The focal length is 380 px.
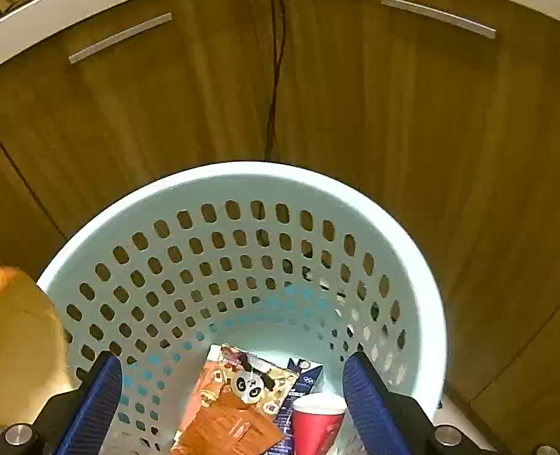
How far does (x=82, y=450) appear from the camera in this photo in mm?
67

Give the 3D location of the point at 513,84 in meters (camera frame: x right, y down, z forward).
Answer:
(0.228, -0.142, 0.296)

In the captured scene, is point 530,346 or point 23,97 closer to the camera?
point 23,97

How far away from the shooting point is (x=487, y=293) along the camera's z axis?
18.44 inches

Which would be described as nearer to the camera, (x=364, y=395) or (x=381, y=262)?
(x=364, y=395)

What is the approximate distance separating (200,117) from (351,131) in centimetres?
23.0

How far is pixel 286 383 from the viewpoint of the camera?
34.8 centimetres

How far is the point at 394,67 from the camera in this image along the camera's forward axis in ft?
1.387

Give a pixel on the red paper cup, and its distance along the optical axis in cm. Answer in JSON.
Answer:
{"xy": [316, 433], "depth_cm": 28.1}

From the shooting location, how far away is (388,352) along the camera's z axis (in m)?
0.235

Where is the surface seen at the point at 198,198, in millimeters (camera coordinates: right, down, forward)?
(-64, -24, 294)

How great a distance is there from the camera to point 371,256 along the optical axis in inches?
9.98

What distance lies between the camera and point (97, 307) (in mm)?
272

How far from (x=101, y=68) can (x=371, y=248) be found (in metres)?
0.394

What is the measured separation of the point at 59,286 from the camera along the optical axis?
9.37 inches

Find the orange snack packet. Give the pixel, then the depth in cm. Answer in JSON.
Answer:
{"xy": [230, 433], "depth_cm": 31.1}

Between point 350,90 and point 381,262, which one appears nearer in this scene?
point 381,262

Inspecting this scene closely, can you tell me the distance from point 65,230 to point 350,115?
0.462 metres

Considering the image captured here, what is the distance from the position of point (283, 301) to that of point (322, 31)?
0.375 metres
